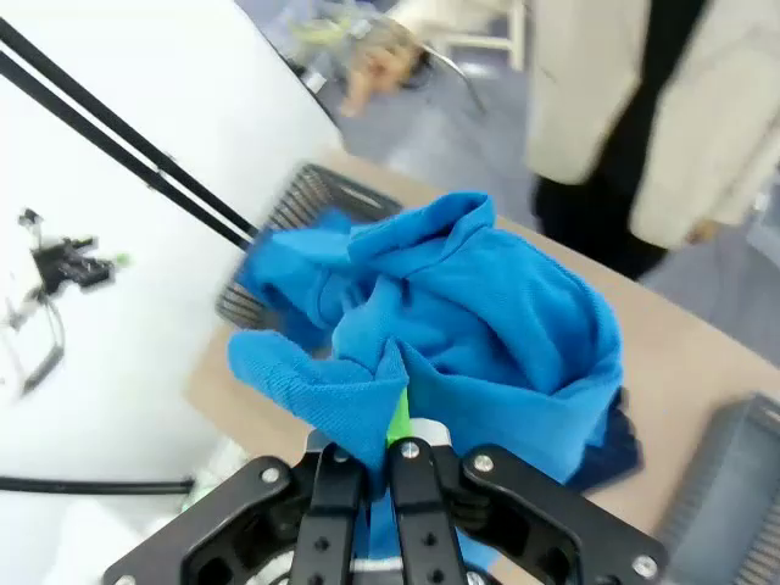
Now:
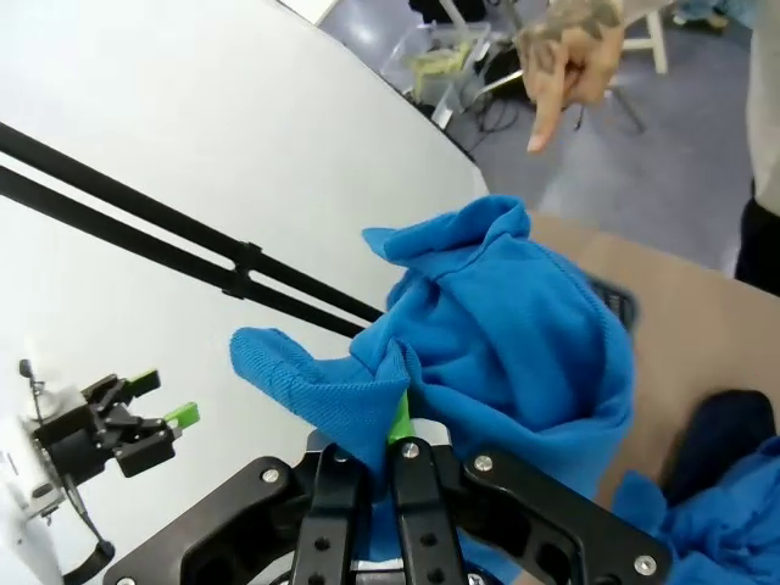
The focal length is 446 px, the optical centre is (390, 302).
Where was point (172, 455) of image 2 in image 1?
[114, 282]
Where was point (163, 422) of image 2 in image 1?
[108, 261]
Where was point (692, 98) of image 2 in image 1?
[537, 92]
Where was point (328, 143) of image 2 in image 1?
[216, 92]
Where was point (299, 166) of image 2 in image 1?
[192, 108]
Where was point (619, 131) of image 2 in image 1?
[465, 111]
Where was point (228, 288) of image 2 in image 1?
[150, 183]
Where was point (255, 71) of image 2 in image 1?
[171, 26]
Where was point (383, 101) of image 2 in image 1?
[265, 62]
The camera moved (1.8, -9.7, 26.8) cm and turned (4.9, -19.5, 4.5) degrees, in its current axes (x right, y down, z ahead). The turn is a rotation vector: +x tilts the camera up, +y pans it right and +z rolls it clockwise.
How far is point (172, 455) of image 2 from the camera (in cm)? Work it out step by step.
Same point in image 1: (114, 282)
Lens distortion: too large to triangulate
Depth by eye ≈ 37.2 cm
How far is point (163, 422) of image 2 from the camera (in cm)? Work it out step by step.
Same point in image 1: (108, 261)
Lens distortion: too large to triangulate
Depth by eye ≈ 37.7 cm
